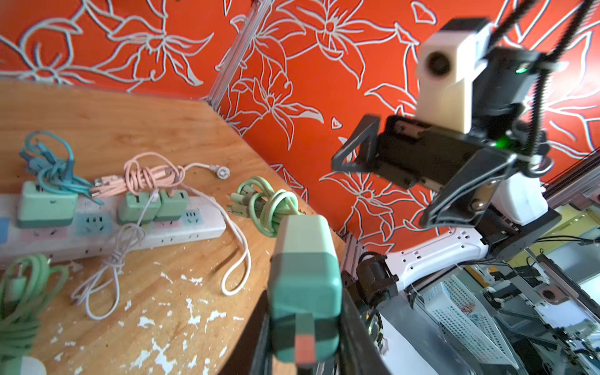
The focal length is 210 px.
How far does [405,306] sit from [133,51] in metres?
1.04

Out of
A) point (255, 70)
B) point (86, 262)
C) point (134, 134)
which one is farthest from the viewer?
point (255, 70)

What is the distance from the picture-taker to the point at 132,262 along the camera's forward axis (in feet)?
1.00

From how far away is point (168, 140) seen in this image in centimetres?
52.7

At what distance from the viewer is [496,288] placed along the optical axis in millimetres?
1087

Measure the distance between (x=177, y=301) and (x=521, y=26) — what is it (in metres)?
0.94

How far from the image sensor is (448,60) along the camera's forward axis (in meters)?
0.17

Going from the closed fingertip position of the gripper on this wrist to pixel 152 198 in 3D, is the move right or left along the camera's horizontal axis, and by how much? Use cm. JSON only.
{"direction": "left", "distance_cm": 21.3}

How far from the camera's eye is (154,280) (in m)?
0.31

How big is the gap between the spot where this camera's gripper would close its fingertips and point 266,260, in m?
0.40

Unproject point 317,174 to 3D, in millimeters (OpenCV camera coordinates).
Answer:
(50, -21, 804)

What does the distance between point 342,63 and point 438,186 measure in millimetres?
589

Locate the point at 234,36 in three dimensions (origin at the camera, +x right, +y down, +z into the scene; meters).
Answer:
(-0.248, -0.474, 0.741)

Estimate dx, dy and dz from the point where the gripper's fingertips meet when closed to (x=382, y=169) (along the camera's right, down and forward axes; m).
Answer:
(0.094, -0.063, 0.160)

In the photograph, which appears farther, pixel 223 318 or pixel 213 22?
pixel 213 22

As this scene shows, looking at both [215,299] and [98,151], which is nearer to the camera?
[215,299]

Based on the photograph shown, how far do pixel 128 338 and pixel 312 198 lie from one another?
0.64m

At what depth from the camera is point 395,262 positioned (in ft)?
1.47

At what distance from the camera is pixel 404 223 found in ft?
2.44

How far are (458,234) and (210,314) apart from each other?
492mm

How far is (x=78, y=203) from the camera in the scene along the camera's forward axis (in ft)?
0.93

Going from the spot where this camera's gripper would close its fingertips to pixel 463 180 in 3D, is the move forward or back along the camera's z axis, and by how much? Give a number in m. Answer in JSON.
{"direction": "forward", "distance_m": 0.064}

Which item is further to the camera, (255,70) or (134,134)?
(255,70)

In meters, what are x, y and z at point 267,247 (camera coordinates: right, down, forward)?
(-0.088, 0.145, 0.491)

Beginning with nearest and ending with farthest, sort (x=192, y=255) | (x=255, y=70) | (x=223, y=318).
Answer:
(x=223, y=318) < (x=192, y=255) < (x=255, y=70)

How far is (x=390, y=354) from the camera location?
19.86 inches

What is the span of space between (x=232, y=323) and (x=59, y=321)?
0.20 m
